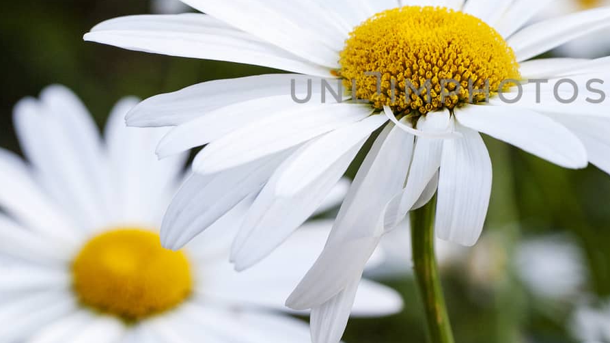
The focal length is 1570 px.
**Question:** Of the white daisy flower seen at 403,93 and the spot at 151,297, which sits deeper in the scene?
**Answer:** The spot at 151,297

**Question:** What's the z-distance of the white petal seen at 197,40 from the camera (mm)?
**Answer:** About 180 mm

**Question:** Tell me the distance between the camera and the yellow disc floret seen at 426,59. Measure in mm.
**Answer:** About 182 mm

